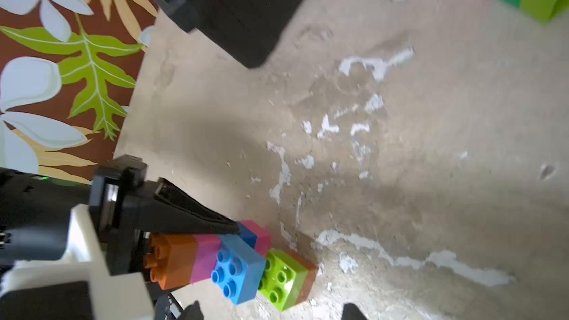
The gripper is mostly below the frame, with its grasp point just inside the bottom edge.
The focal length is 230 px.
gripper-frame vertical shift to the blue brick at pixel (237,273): 3.3 centimetres down.
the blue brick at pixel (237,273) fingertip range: 6.7 centimetres.
